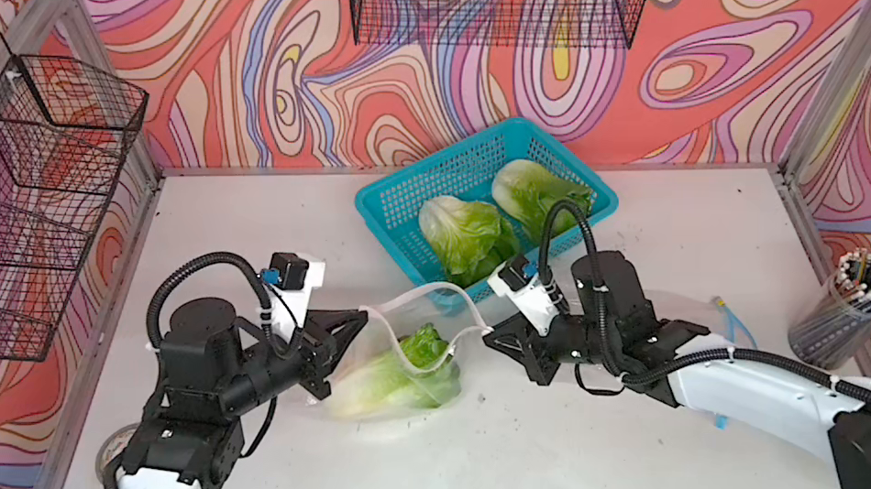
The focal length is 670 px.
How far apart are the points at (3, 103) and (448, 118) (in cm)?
66.2
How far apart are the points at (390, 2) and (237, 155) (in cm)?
42.3
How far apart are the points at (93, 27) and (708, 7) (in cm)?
93.4
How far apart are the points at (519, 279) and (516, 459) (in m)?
0.286
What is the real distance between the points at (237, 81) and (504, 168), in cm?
47.2
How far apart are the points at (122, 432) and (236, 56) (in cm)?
59.2
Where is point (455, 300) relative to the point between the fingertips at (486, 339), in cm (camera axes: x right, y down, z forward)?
-4.0, -4.9, 0.7
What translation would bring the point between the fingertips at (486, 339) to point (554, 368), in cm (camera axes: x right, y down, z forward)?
7.6, 2.4, -6.6
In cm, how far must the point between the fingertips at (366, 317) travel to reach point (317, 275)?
10.8
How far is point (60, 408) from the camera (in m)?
0.985
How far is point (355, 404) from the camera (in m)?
0.839
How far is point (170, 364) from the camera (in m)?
0.574
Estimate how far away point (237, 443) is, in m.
0.606
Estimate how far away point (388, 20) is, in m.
1.053
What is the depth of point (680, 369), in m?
0.621
